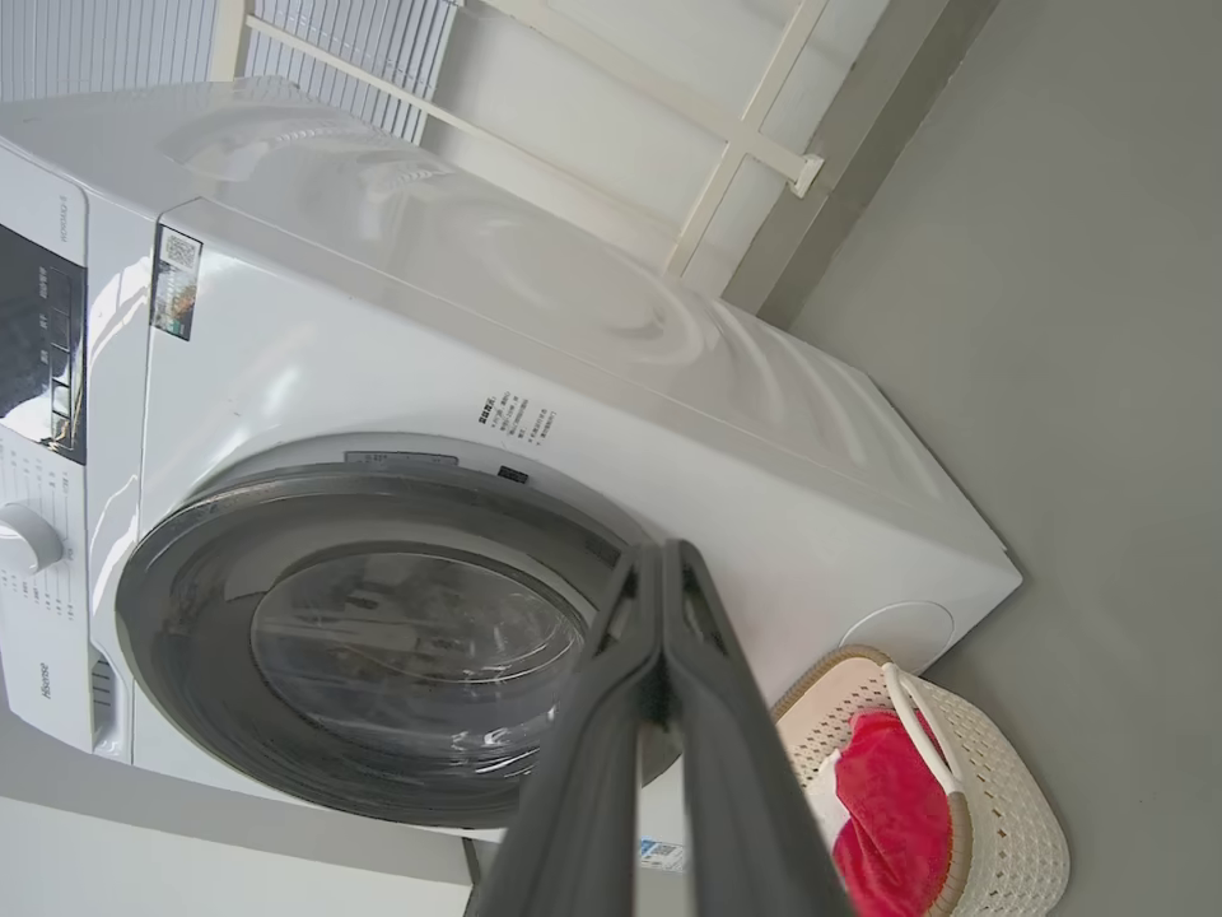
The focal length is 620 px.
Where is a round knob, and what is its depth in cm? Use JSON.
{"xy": [22, 543], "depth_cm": 47.0}
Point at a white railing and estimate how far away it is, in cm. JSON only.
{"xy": [677, 97], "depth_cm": 106.7}
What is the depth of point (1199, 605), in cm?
41.5
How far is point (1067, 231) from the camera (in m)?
0.653
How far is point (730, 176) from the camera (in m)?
1.117
